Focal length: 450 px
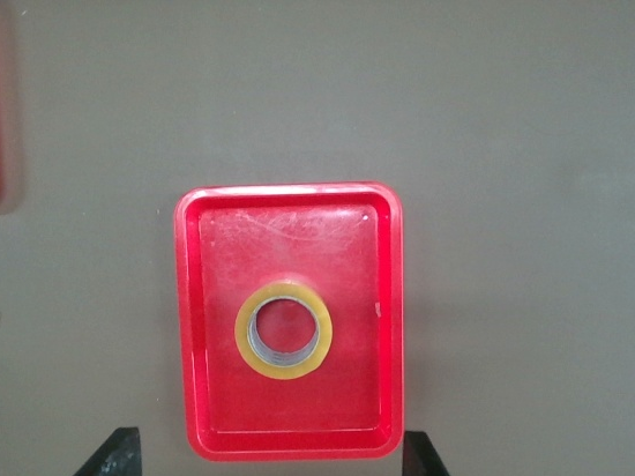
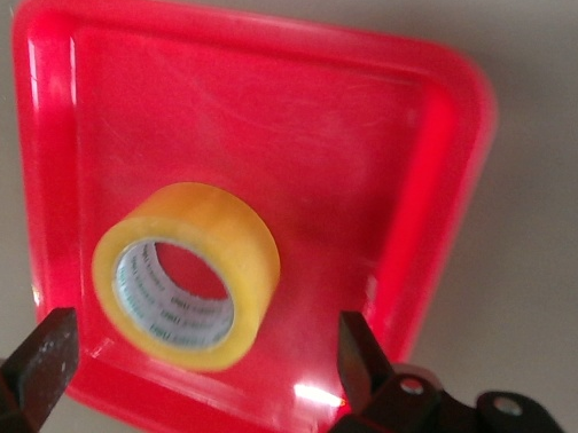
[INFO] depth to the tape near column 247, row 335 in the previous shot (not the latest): 511 millimeters
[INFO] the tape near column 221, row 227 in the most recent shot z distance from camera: 262 millimeters
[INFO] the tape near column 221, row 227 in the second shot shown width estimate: 111 millimeters
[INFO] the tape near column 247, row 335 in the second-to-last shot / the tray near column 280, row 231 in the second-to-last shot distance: 133 millimeters
